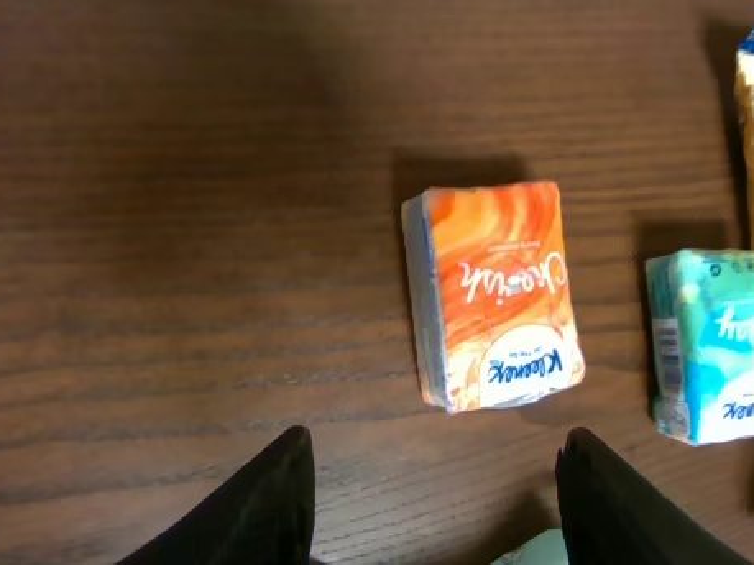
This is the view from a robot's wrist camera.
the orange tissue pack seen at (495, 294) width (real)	54 mm
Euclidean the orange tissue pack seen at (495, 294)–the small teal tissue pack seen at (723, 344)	94 mm
